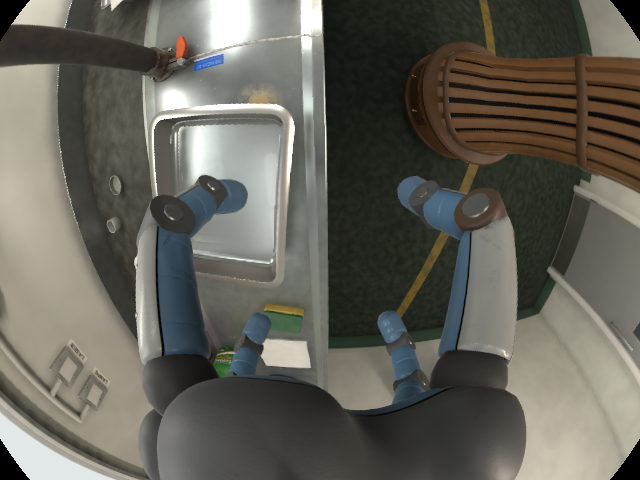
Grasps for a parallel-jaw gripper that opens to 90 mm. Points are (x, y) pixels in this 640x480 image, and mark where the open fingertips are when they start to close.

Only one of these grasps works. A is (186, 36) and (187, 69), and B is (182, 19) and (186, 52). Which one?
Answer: A

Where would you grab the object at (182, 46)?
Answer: [[187, 33], [187, 72]]

